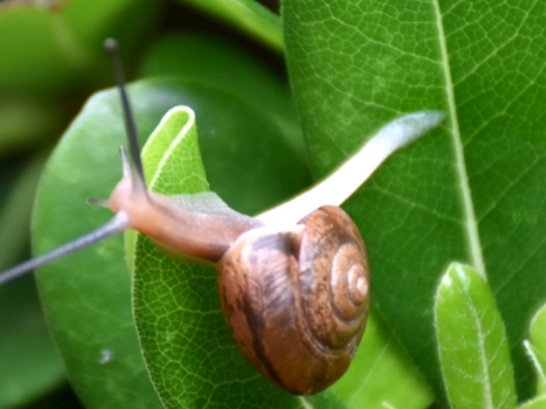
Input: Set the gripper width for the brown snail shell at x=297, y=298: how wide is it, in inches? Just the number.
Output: 0.6
